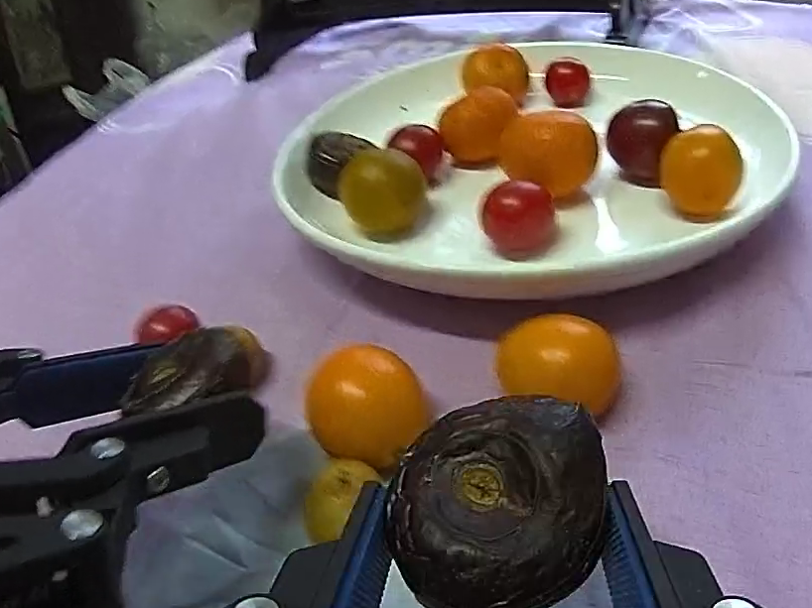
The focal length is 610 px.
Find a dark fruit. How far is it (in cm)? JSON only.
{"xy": [496, 511], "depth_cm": 10.7}
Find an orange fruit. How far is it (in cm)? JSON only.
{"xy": [557, 354], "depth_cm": 18.2}
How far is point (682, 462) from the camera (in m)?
0.18
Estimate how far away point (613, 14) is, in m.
0.41
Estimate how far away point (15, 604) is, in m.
0.07
